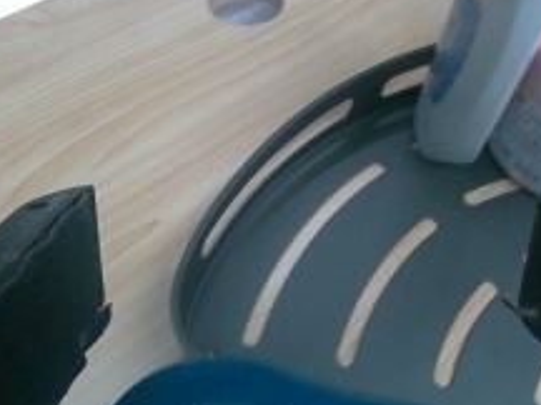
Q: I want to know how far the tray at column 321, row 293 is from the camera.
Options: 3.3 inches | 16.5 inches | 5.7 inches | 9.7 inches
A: 9.7 inches
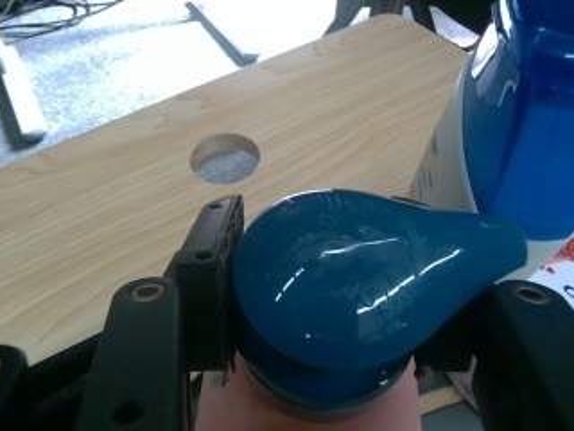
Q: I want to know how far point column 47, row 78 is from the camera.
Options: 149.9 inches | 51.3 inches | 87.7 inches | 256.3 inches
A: 51.3 inches
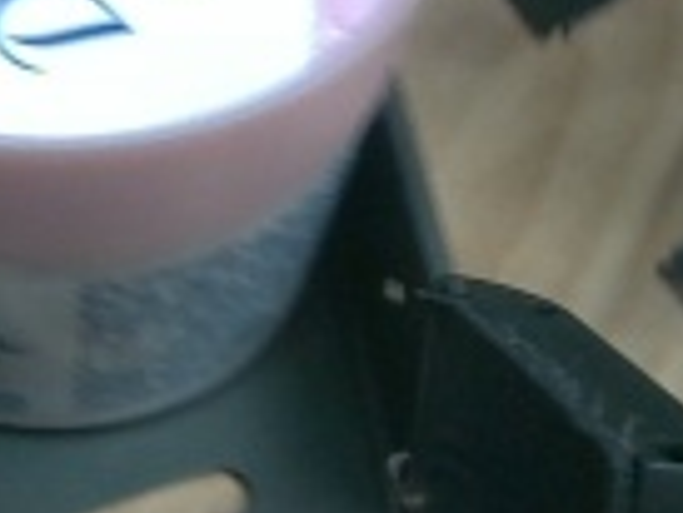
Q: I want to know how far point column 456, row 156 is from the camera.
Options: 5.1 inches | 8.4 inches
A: 8.4 inches
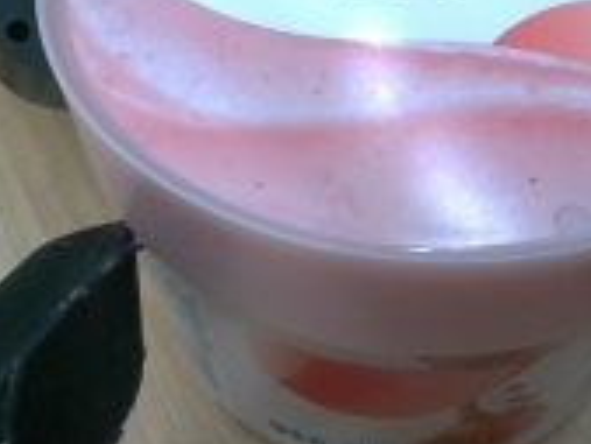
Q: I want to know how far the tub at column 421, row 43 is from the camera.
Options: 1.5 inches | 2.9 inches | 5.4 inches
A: 2.9 inches
